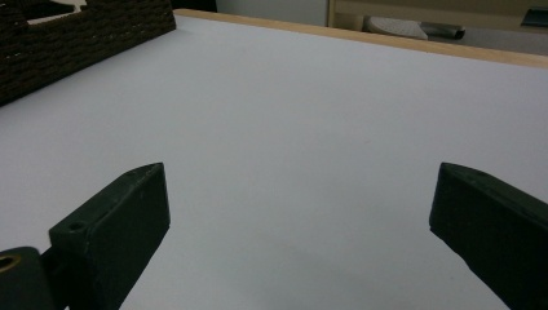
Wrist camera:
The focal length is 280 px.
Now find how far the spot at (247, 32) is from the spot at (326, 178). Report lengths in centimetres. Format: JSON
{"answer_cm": 36.0}
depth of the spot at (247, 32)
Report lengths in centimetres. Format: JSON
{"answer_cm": 49.0}
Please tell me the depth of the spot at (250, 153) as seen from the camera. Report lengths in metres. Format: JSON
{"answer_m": 0.260}
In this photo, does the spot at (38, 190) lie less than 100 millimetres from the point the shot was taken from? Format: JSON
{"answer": false}
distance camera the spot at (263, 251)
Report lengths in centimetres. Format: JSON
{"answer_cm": 18.7}
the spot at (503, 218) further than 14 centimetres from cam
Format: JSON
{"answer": false}
